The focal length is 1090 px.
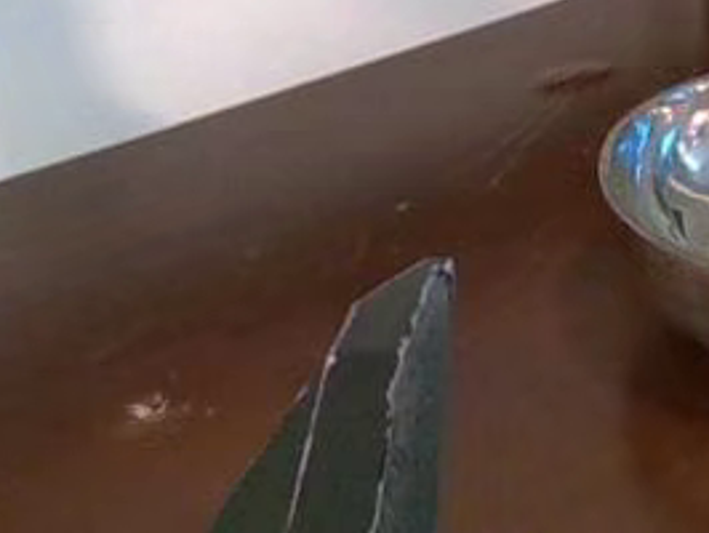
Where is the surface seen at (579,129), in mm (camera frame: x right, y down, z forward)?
(121, -74, 568)

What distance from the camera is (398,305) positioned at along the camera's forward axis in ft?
0.318

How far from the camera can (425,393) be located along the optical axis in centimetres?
9.5

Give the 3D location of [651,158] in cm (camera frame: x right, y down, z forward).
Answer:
(11.4, -4.1, 40.2)

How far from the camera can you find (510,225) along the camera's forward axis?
1.606 ft

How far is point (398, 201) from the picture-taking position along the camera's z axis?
53.3cm

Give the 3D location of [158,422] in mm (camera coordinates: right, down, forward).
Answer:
(-71, 57, 430)

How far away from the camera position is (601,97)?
601mm

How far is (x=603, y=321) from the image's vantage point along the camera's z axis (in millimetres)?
416

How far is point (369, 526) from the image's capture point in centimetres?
7.5

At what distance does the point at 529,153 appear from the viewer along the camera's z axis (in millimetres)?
551

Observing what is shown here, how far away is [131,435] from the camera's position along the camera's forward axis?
425mm
